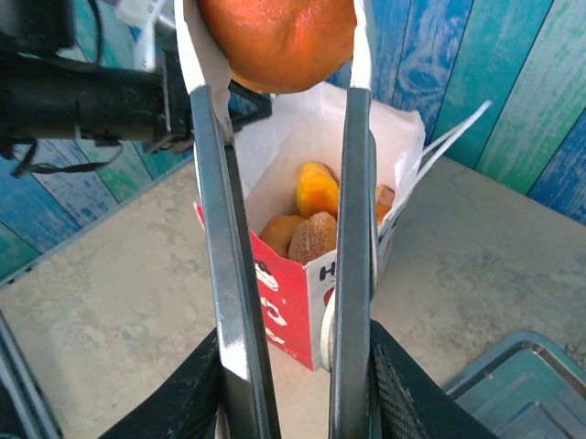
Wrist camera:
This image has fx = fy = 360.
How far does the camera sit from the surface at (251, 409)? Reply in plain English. Around 7.1 cm.
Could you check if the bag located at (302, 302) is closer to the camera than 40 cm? Yes.
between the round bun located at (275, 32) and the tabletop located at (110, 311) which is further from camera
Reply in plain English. the tabletop
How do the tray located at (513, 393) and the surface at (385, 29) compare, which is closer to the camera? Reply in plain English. The tray located at (513, 393), it seems.
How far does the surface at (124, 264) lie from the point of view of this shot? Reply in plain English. Around 57.1 cm.
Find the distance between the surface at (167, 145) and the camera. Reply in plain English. The camera is 30.1 cm from the surface at (167, 145).
